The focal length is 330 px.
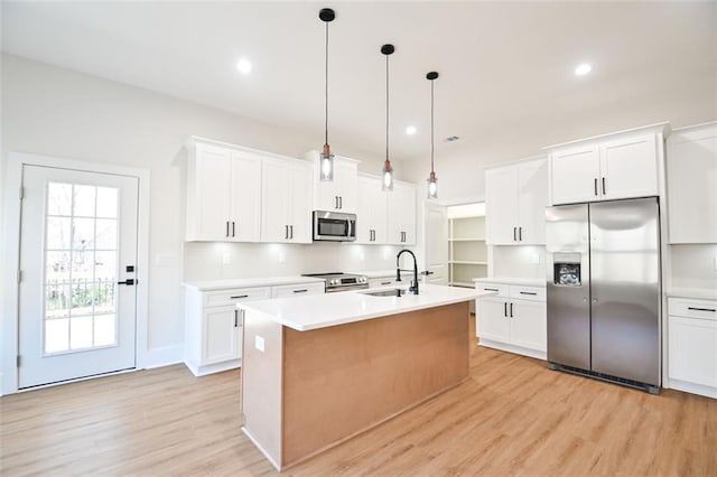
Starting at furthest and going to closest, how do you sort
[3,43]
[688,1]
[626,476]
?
[3,43] > [688,1] > [626,476]

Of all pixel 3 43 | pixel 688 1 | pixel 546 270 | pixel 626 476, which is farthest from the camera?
pixel 546 270

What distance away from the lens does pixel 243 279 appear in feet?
14.6

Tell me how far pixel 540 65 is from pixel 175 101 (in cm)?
410

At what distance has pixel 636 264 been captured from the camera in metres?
3.30

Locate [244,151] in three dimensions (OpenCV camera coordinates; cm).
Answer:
(-143, -109, 417)

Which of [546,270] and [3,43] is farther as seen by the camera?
[546,270]

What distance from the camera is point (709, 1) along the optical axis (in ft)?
8.01

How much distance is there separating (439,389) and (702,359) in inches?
96.2

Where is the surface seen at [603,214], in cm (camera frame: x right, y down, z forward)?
(259, -25, 350)

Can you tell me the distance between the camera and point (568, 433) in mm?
2479

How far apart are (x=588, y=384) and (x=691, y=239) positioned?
1776 millimetres

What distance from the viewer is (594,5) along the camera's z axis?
2459 millimetres

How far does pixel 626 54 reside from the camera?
308cm

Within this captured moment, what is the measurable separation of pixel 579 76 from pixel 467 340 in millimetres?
3024

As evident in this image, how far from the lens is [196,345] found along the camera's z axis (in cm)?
364

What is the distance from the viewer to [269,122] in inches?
189

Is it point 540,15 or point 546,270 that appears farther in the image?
point 546,270

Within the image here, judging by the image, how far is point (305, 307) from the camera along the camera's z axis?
2.39m

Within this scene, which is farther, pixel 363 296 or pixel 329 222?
pixel 329 222

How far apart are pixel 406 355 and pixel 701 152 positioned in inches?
138

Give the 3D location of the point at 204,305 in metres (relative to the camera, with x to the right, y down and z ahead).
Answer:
(-1.67, 0.72, 3.59)

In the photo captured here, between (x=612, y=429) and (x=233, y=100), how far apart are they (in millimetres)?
4959
